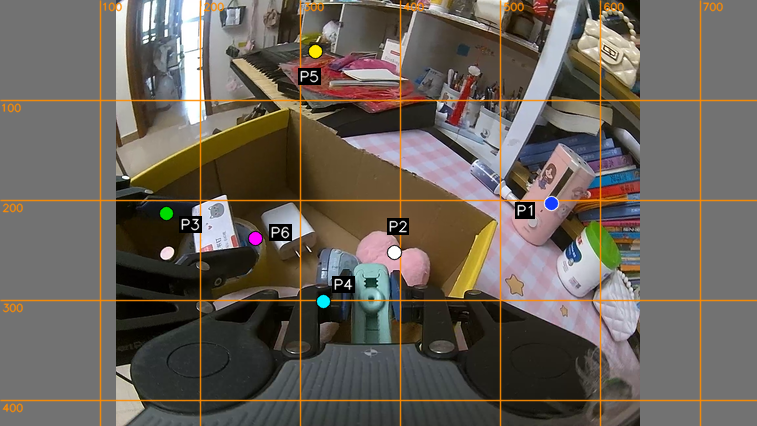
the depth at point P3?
5.0 in
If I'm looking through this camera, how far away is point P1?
11.7 in
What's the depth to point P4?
3.7 in
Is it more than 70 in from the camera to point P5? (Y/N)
N
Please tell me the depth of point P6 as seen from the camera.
8.3 in
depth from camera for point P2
8.7 in
